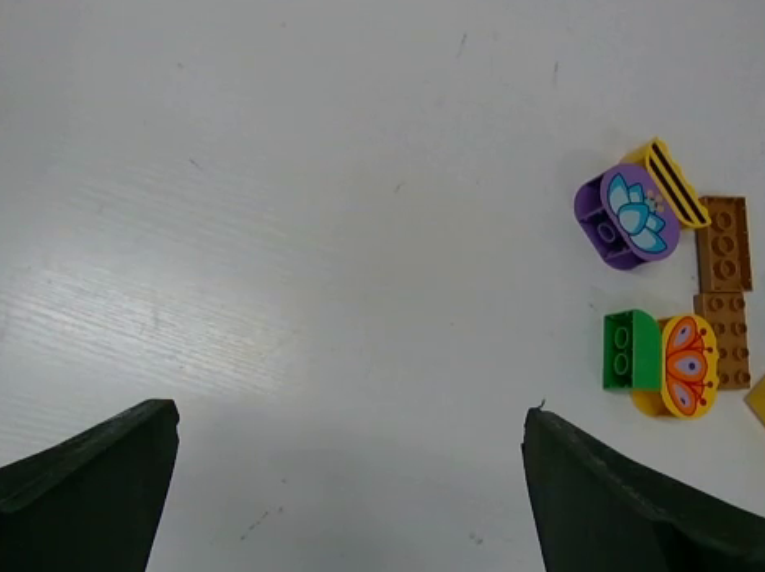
1. 0.86 inches of clearance, enough for the green lego near (630, 333)?
no
2. depth from camera for the green lego near (630, 333)
A rough figure will do. Don't use digits.
fifteen inches
